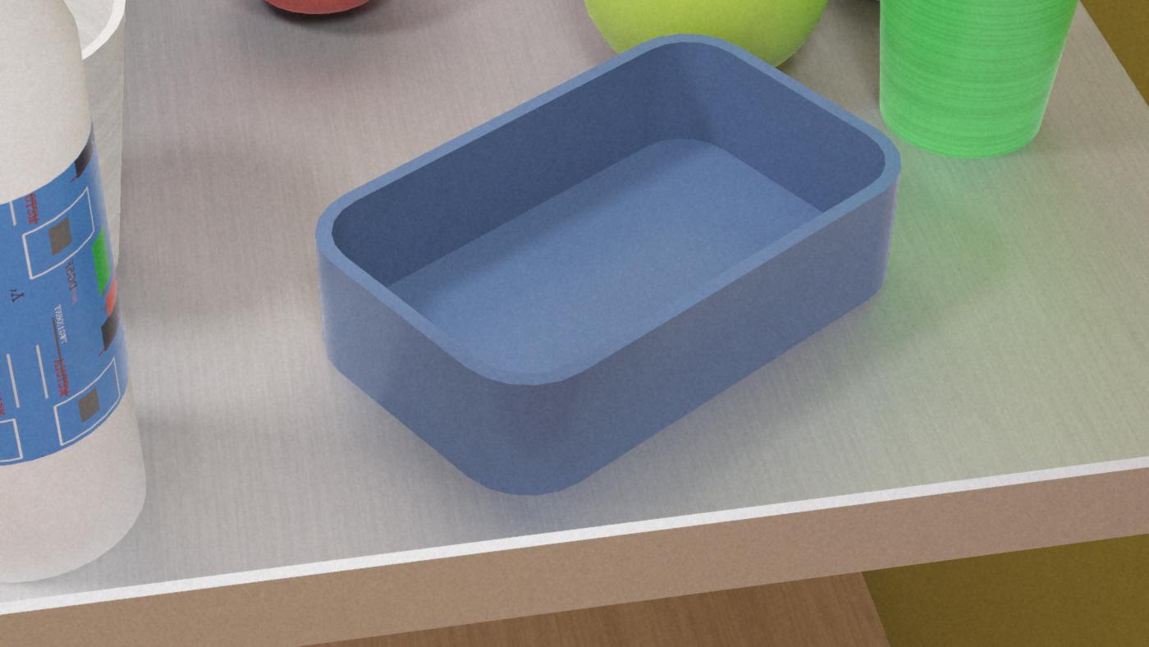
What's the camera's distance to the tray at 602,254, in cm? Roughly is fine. ~66 centimeters
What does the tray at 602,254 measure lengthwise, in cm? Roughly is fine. ~16 centimeters
